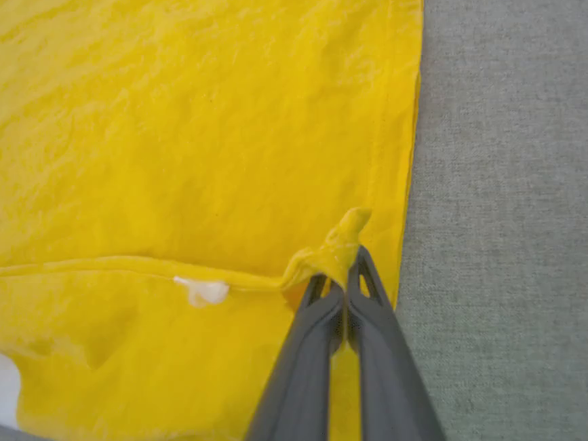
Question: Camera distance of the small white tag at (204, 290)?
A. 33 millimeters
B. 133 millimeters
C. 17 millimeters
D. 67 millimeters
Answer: B.

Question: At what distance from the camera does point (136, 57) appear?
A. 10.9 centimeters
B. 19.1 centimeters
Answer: B.

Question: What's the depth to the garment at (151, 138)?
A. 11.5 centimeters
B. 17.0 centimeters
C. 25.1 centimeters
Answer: B.

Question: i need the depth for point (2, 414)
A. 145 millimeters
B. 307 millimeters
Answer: A.

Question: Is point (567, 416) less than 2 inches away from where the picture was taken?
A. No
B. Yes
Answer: A.

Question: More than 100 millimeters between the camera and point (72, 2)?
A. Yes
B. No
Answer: A.

